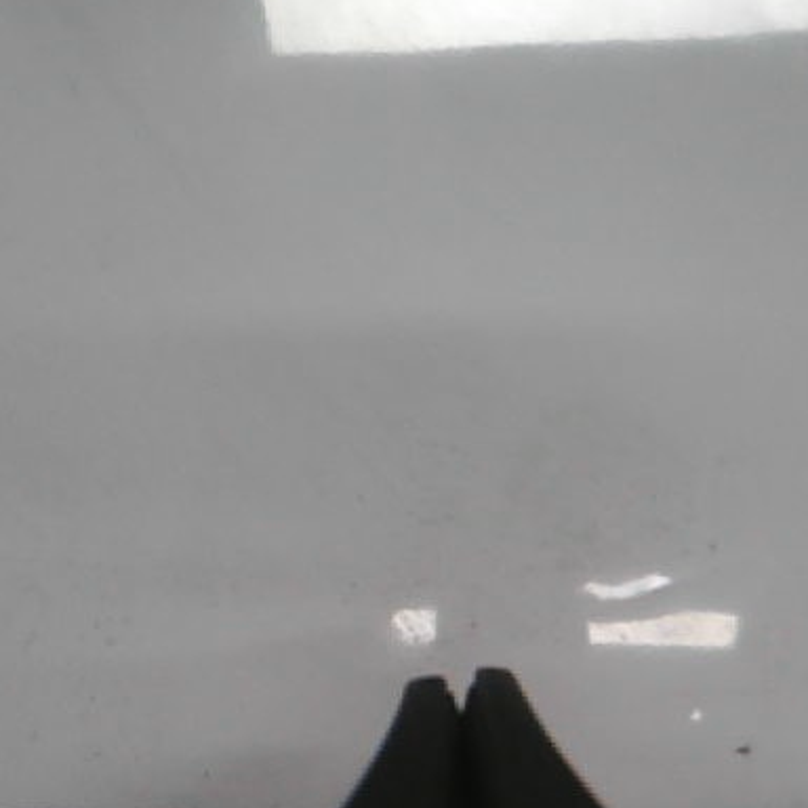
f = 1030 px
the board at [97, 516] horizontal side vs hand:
left
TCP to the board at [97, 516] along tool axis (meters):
0.057
